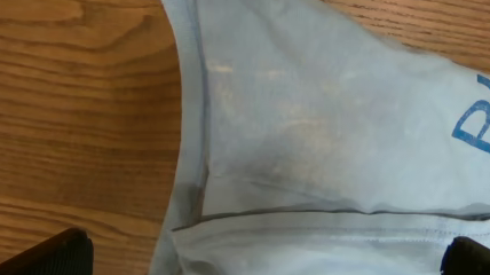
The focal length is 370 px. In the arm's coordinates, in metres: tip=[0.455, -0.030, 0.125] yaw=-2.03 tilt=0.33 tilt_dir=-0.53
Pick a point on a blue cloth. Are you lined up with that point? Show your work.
Blue cloth: at (338, 141)
Spot straight below the gripper: (264, 147)
Offset right in the image ≈ 0.043 m
Offset up in the image ≈ 0.006 m
Image right, in the arm's axes = (cos(yaw), sin(yaw)) = (cos(-2.03), sin(-2.03)) = (-0.443, -0.896)
Image up, in the arm's axes = (-sin(yaw), cos(yaw)) = (0.896, -0.443)
Move = offset right × image right + offset up × image up = 0.043 × (-0.443, -0.896) + 0.006 × (0.896, -0.443) = (-0.014, -0.041) m
New position = tip + move = (0.455, -0.030) + (-0.014, -0.041) = (0.441, -0.071) m
Distance to move = √((-0.014)² + (-0.041)²) = 0.043 m
Lined up (within 0.02 m)? 0.043 ≥ 0.02, so no
